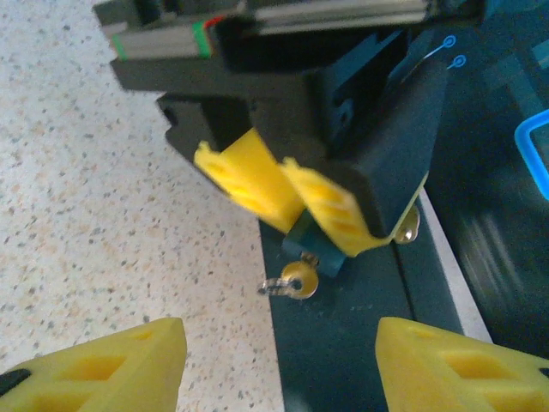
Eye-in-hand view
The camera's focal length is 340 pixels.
(1) Find the distance between the key near [298, 276] and the camera. A rough figure will do.
Solution: 123 mm
(2) i need the depth for the point at [425, 148]
A rough figure will do.
Solution: 98 mm
(3) Estimate depth: the point at [274, 189]. A rough figure will do.
Solution: 124 mm
